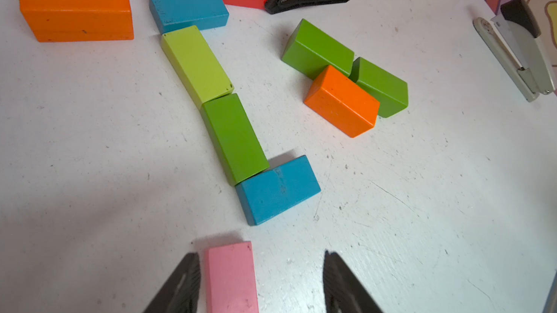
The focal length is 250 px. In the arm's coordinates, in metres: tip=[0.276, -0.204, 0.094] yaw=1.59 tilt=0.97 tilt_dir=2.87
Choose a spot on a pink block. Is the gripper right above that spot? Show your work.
Pink block: at (231, 292)
Where the gripper would land: (217, 262)
Gap right in the picture ~ 0.010 m
Gap up in the picture ~ -0.015 m
Picture right, in the arm's axes = (cos(yaw), sin(yaw)) = (cos(1.59), sin(1.59)) = (-0.019, 1.000)
Picture up, in the arm's axes = (-sin(yaw), cos(yaw)) = (-1.000, -0.019)
Move = gap right * picture right + gap up * picture up = 0.010 * (-0.019, 1.000) + (-0.015) * (-1.000, -0.019) = (0.015, 0.010) m
New position = tip + move = (0.276, -0.204) + (0.015, 0.010) = (0.291, -0.194) m
Length of the move = sqrt(0.015**2 + 0.010**2) = 0.018 m
Lined up (within 0.02 m)? 0.018 < 0.02, so yes
